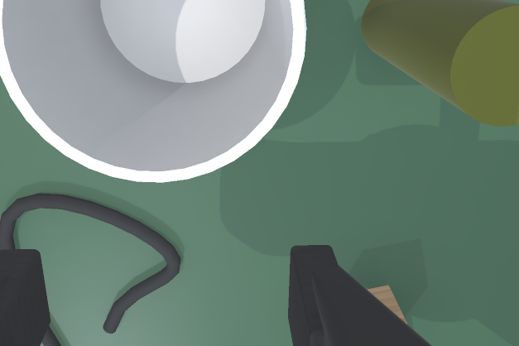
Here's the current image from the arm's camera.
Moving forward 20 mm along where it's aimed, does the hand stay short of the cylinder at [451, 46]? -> Yes.
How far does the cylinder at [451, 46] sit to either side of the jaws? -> Right by 67 mm.
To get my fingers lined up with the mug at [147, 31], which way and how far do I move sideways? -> Left by 20 mm.
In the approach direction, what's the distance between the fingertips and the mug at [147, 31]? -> Around 135 mm.
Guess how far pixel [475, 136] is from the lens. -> Around 227 mm.
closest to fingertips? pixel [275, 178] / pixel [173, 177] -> Pixel [173, 177].
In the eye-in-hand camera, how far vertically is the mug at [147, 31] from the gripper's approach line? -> Up by 22 mm.
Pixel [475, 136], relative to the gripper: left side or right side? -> Right.
